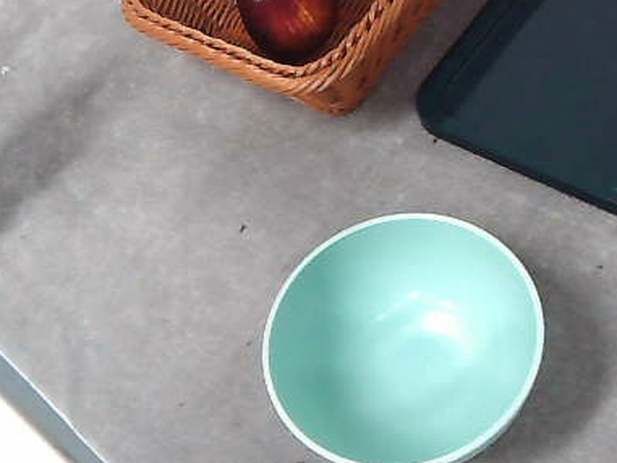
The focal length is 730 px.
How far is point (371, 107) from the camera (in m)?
0.439
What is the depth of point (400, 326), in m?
0.368
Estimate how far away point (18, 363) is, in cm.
45.7
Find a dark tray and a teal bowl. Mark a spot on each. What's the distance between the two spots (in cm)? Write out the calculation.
Dark tray: at (616, 75), depth ≈ 38.3 cm
Teal bowl: at (404, 342), depth ≈ 36.6 cm
Difference in the image plane ≈ 17.9 cm
Depth difference = 38.3 - 36.6 = 1.7 cm
Total distance = sqrt(difference in the image plane^2 + depth difference^2) = sqrt(17.9^2 + 1.7^2) = 18.0 cm
